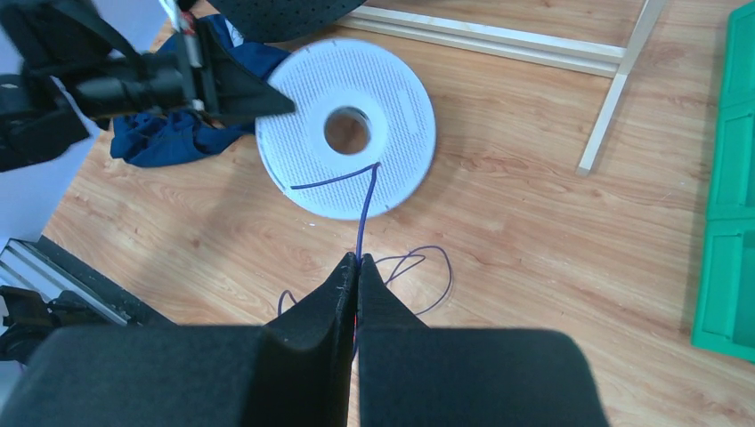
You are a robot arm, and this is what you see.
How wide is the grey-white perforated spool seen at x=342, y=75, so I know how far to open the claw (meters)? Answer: 0.163 meters
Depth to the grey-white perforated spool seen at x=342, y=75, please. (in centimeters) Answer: 42.7 centimeters
